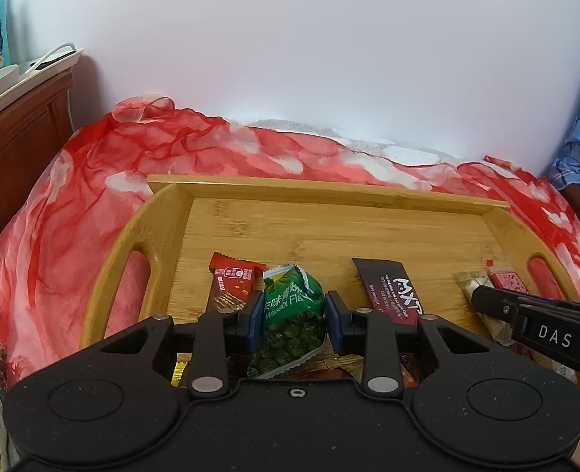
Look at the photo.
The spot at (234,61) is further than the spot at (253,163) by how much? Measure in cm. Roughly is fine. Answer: about 8 cm
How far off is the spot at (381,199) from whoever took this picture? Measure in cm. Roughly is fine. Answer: about 27 cm
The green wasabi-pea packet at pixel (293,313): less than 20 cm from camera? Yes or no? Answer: yes
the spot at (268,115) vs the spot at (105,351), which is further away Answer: the spot at (268,115)
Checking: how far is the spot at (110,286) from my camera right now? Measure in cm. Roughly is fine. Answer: about 15 cm
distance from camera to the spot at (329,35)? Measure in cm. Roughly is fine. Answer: about 37 cm
